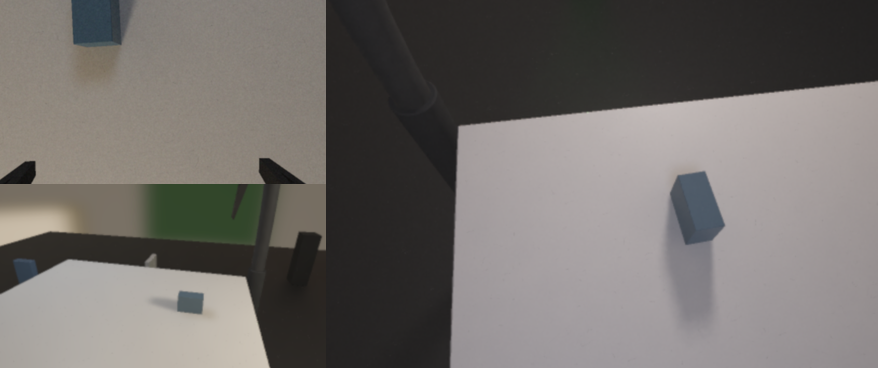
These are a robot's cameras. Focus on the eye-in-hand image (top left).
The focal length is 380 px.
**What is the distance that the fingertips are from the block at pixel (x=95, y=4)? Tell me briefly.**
30.3 centimeters.

